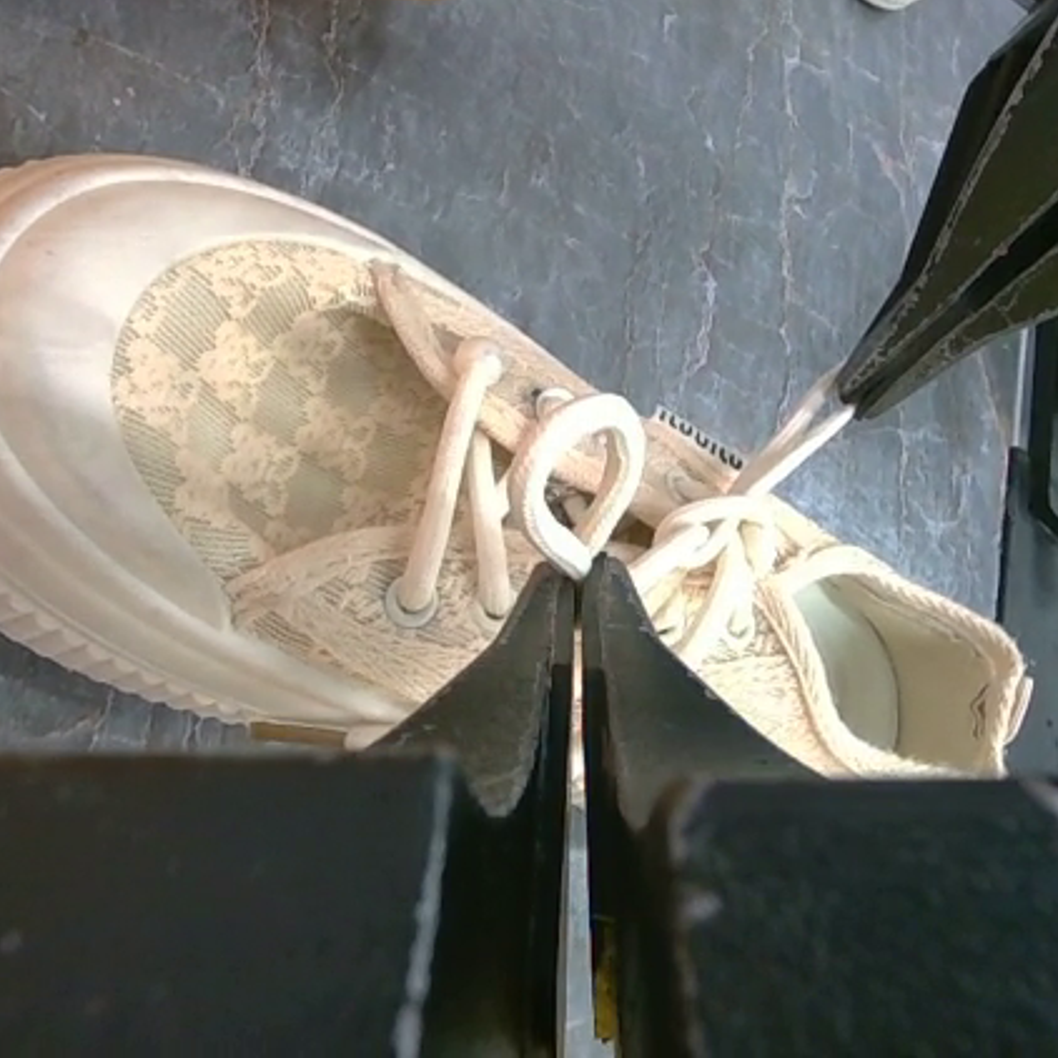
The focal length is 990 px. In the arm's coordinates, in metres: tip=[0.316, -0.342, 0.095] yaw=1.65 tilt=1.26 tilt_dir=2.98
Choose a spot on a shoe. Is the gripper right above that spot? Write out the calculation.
Shoe: at (189, 432)
Where the gripper would land: (480, 607)
Error right in the picture: about -0.049 m
Error up in the picture: about 0.025 m
Picture right, in the arm's axes = (cos(yaw), sin(yaw)) = (cos(1.65), sin(1.65)) = (-0.079, 0.997)
Picture up, in the arm's axes = (-sin(yaw), cos(yaw)) = (-0.997, -0.079)
Move = error right * picture right + error up * picture up = -0.049 * (-0.079, 0.997) + 0.025 * (-0.997, -0.079) = (-0.021, -0.051) m
Target = tip + move = (0.316, -0.342) + (-0.021, -0.051) = (0.295, -0.393) m
Distance to move = sqrt((-0.021)^2 + (-0.051)^2) = 0.055 m
Lined up (within 0.02 m)? 0.055 >= 0.02, so no
